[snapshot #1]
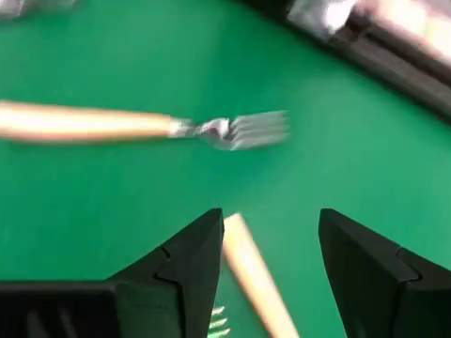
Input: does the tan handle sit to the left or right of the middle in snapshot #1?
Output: left
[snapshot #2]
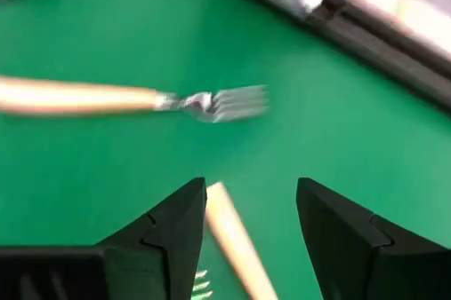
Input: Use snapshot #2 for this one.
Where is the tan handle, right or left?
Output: left
